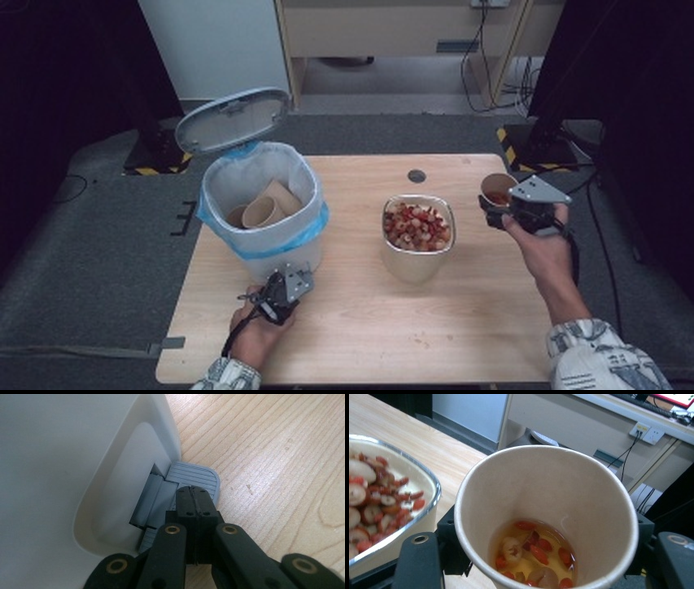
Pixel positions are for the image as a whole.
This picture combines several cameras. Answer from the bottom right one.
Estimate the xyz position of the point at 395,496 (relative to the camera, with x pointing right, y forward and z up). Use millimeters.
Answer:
(-118, 166, -5)

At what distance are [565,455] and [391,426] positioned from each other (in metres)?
0.519

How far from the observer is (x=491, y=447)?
1662 mm

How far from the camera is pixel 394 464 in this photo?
7.48 inches

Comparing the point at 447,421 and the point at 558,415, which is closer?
the point at 558,415

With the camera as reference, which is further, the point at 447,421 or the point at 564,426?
the point at 447,421

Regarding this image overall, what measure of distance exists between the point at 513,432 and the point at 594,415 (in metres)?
0.805

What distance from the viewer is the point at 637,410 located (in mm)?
1100

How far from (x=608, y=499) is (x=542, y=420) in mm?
1432

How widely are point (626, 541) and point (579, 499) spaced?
0.136ft

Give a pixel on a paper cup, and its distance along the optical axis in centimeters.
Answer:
[548,516], 13.4 centimeters

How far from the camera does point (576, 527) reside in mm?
113

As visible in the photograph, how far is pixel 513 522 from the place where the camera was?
0.135 meters

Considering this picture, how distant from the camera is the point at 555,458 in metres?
0.098

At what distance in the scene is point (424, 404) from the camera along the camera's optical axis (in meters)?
1.449

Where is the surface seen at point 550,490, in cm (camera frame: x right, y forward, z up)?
(2.0, 11.8, 0.1)

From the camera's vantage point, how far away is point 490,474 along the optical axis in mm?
91
